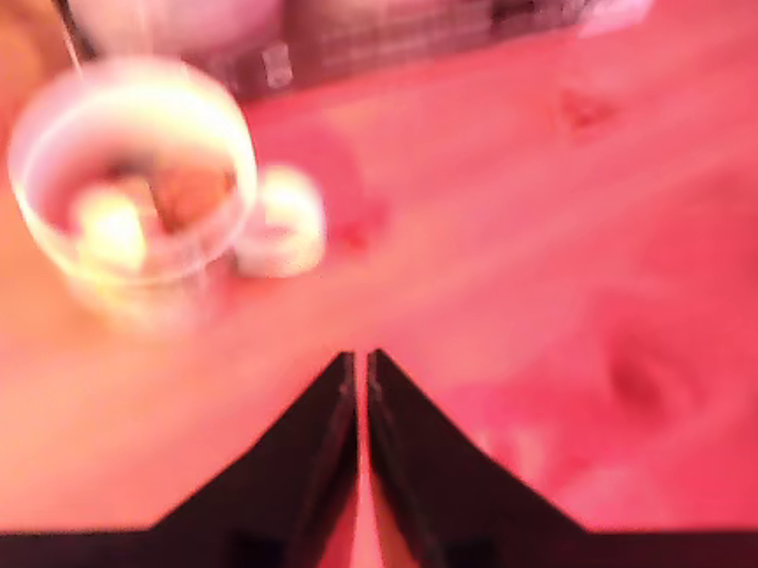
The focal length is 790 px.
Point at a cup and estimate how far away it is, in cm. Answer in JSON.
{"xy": [116, 109], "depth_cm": 30.2}
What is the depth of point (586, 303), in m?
0.361
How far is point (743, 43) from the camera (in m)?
0.454
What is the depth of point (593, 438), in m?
0.330
